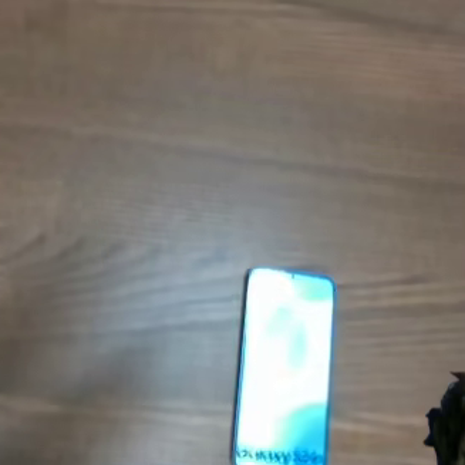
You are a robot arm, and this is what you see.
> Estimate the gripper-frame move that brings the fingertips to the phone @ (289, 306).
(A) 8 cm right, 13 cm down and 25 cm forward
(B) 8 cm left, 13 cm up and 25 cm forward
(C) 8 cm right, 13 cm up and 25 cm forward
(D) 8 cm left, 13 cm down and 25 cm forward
A
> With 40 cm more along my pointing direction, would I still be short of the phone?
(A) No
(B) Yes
A
